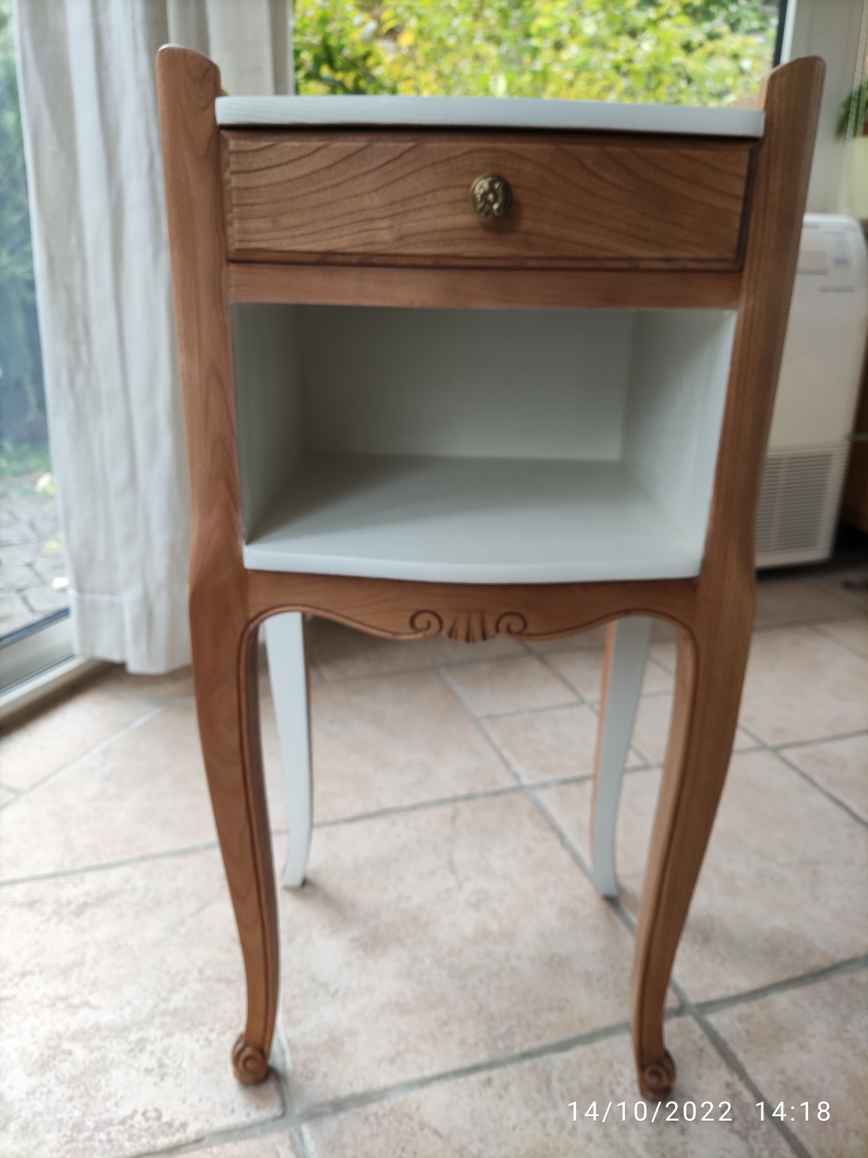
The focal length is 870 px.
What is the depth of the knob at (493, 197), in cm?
42.4
